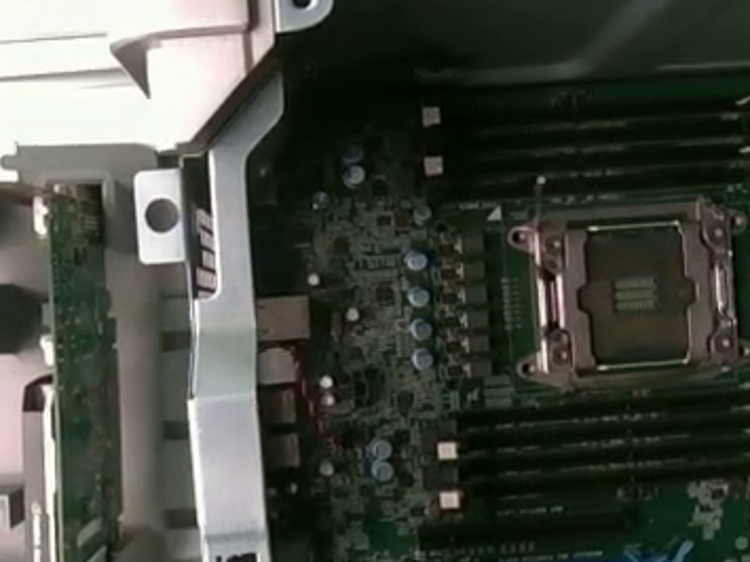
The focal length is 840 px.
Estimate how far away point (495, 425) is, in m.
0.35
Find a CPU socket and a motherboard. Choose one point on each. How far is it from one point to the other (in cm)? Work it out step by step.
CPU socket: at (634, 296), depth ~ 35.2 cm
Motherboard: at (611, 345), depth ~ 35.2 cm
Difference across the image ~ 2.3 cm
Depth difference = 35.2 - 35.2 = 0.0 cm
Total distance = sqrt(difference across the image**2 + depth difference**2) = sqrt(2.3**2 + 0.0**2) = 2.3 cm
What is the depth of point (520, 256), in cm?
35.4
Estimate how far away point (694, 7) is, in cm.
28.0
